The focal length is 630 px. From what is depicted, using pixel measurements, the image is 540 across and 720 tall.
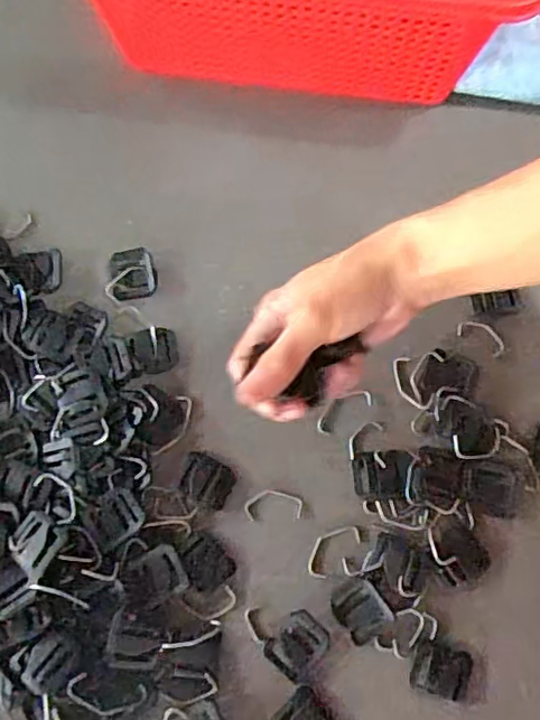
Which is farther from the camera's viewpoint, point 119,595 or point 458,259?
point 119,595

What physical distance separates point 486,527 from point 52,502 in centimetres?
26.8

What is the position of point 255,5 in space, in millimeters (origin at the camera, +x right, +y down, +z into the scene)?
(-9, -219, 388)

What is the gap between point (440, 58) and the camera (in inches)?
16.75

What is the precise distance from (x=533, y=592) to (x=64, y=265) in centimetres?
36.9

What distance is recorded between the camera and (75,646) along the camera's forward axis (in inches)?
14.11

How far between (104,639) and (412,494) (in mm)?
202

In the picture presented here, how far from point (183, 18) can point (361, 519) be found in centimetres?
34.1

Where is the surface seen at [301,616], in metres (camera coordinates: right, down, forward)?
(0.019, 0.153, 0.375)

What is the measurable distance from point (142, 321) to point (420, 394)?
19.2cm

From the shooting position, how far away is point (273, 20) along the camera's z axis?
0.404 m

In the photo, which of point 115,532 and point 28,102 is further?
point 28,102

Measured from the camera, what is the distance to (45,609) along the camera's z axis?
1.197 ft

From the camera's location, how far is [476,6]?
352mm

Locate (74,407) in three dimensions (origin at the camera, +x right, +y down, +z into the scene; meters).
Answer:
(-0.124, 0.030, 0.400)

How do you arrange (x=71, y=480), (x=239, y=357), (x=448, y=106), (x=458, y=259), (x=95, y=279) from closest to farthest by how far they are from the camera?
(x=458, y=259), (x=239, y=357), (x=71, y=480), (x=95, y=279), (x=448, y=106)

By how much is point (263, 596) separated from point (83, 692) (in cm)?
11.2

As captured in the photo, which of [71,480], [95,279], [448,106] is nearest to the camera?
[71,480]

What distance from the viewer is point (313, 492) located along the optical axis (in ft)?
1.309

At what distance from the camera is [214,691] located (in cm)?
36.3

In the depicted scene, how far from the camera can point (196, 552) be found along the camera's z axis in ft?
1.264

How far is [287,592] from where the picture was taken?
1.247 feet

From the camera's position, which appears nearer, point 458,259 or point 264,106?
point 458,259
